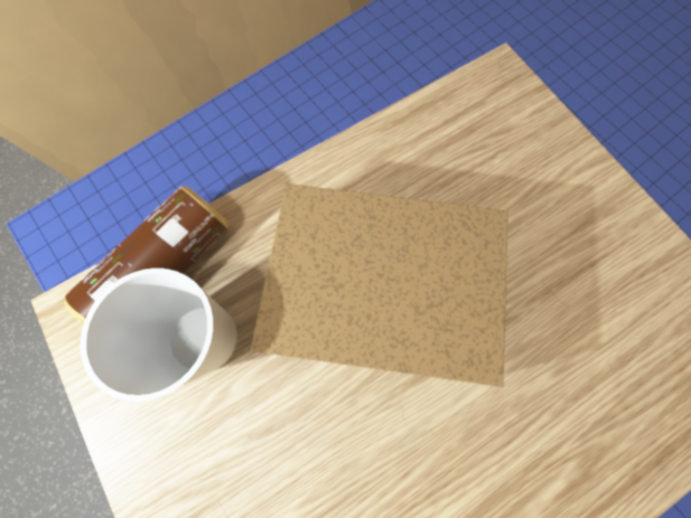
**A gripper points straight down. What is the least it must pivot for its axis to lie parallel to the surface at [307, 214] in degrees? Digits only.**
90

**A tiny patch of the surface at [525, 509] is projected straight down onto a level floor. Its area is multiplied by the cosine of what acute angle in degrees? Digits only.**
0

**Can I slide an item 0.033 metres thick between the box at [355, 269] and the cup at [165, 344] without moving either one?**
no

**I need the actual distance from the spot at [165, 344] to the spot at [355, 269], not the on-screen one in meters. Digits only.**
0.181

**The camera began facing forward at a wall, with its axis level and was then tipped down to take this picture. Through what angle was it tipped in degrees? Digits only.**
73

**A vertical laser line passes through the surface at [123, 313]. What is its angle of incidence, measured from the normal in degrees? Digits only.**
81

